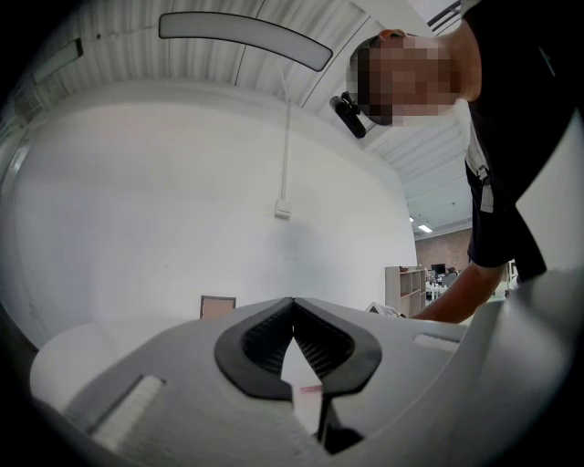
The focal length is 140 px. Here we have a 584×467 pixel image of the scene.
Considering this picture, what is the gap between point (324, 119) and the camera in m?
1.48

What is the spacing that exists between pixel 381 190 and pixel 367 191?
410 millimetres

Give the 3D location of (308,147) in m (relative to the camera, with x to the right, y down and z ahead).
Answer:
(0.149, -0.773, 1.154)

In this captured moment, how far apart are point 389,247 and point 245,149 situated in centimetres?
166.0

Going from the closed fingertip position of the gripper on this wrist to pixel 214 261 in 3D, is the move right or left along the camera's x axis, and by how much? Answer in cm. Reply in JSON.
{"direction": "left", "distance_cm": 39.3}

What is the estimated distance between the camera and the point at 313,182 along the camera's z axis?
1.05 metres

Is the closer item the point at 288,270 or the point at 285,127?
the point at 288,270

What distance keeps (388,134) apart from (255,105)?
1.66 metres

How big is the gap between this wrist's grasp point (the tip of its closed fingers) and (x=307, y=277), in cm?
74.5

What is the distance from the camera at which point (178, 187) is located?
614mm

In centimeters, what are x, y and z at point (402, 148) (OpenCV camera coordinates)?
(182.3, -136.9, 171.0)

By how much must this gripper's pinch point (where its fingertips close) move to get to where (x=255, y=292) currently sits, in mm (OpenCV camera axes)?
(-202, 266, 551)

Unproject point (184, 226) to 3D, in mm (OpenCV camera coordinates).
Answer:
(-547, -20, 592)

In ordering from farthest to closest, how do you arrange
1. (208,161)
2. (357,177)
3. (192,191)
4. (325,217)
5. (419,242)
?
1. (419,242)
2. (357,177)
3. (325,217)
4. (208,161)
5. (192,191)

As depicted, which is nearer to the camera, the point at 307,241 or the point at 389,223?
the point at 307,241

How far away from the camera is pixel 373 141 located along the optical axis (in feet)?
5.04

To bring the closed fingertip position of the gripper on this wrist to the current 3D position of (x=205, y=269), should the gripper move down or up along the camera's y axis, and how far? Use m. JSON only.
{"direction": "down", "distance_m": 0.136}

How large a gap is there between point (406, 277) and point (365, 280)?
712 millimetres

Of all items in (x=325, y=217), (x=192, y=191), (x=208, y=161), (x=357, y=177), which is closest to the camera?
(x=192, y=191)

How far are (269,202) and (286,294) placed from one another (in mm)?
558

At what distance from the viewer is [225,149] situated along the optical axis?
796 mm

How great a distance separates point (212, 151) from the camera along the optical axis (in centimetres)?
75.0

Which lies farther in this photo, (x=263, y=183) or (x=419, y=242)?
(x=419, y=242)

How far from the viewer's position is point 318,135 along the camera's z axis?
4.216ft

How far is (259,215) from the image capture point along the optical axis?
78.7 centimetres

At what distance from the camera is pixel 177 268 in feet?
1.74

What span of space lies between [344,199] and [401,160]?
201.6cm
